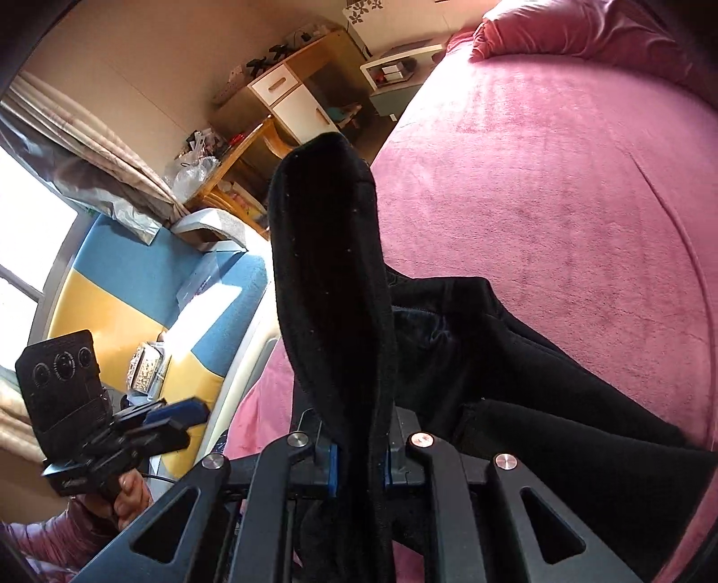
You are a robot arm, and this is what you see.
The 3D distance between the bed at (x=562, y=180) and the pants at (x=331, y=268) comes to 0.34 meters.
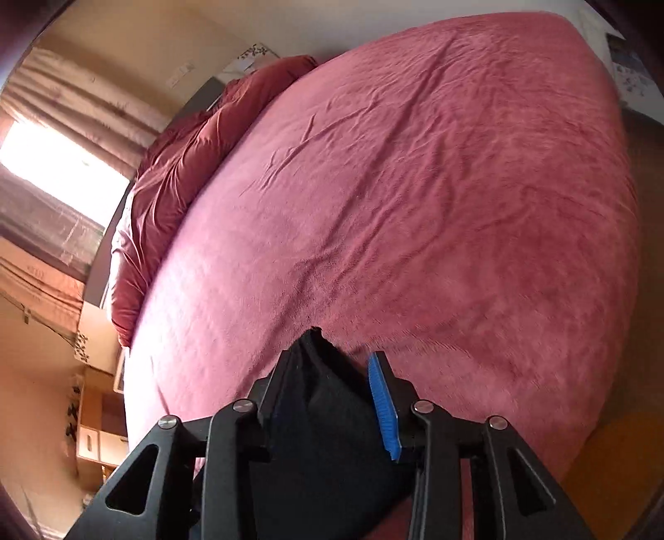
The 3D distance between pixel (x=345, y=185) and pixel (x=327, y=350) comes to 0.18 meters.
